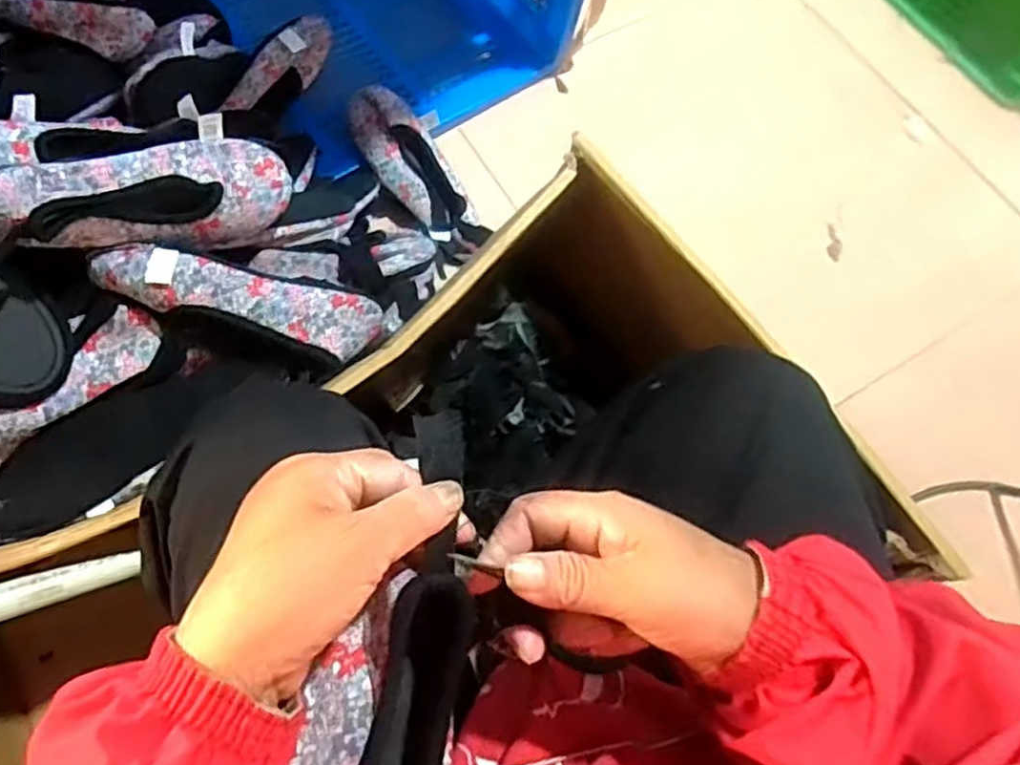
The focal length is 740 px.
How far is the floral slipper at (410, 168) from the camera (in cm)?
92.3
